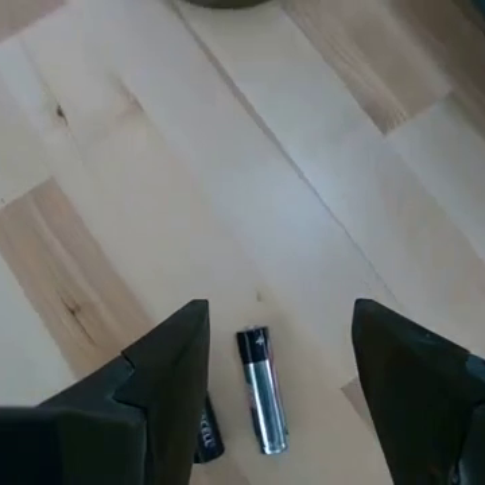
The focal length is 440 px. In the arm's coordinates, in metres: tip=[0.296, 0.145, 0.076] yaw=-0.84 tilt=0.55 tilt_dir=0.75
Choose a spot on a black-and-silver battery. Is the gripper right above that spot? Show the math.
Black-and-silver battery: pixel (252, 338)
Going straight down, the gripper lands at: (265, 322)
Error right in the picture ≈ -0.006 m
Error up in the picture ≈ -0.007 m
Picture right, in the arm's axes = (cos(yaw), sin(yaw)) = (cos(-0.84), sin(-0.84)) = (0.667, -0.745)
Picture up, in the arm's axes = (-sin(yaw), cos(yaw)) = (0.745, 0.667)
Move = error right * picture right + error up * picture up = -0.006 * (0.667, -0.745) + (-0.007) * (0.745, 0.667) = (-0.009, 0.000) m
Goal = tip + move = (0.296, 0.145) + (-0.009, 0.000) = (0.287, 0.145) m
Distance to move = sqrt((-0.009)^2 + 0.000^2) = 0.009 m
Lined up (within 0.02 m)? 0.009 < 0.02, so yes
